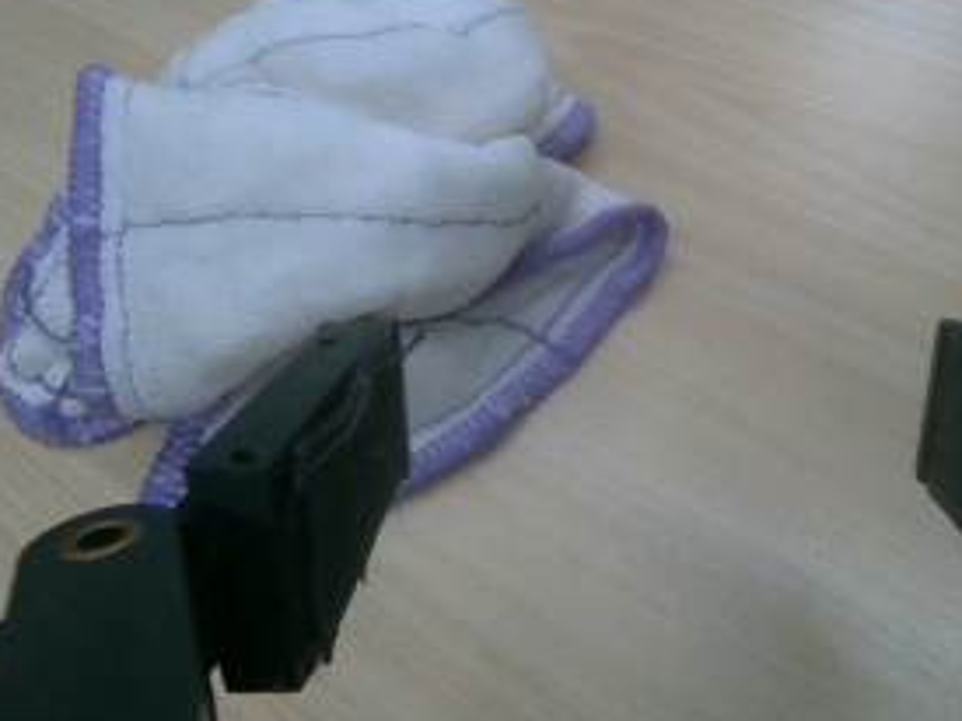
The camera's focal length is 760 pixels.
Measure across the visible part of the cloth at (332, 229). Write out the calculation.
Real size ~ 13.4 cm
Opposite edges: (25, 431), (557, 82)
Apparent size = sqrt((557 - 25)**2 + (431 - 82)**2) = 636 px
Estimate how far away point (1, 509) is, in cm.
15.0
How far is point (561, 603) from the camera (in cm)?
13.6
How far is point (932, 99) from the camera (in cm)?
20.4
